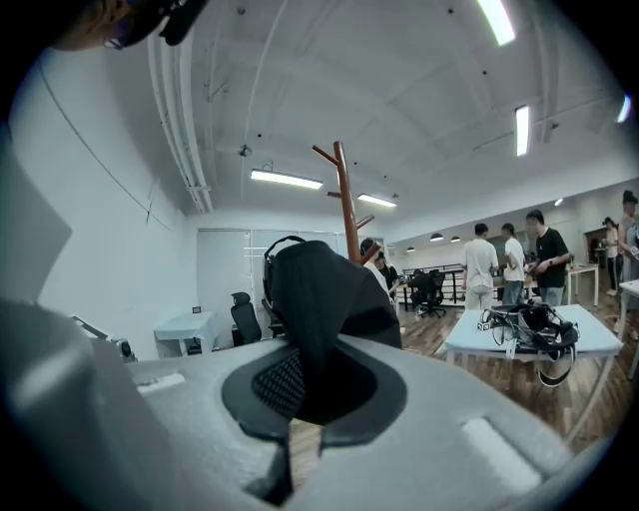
<question>camera to pixel (x=230, y=210) longer than camera to the coat rack near (x=346, y=201)? (yes/no)</question>
<answer>Yes</answer>
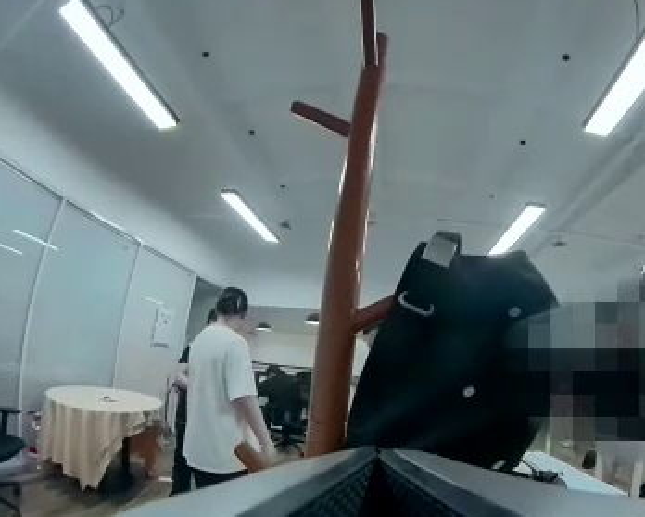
<question>camera to pixel (x=125, y=241) longer than camera to the rack near (x=347, y=252)? (yes/no)</question>
<answer>Yes</answer>
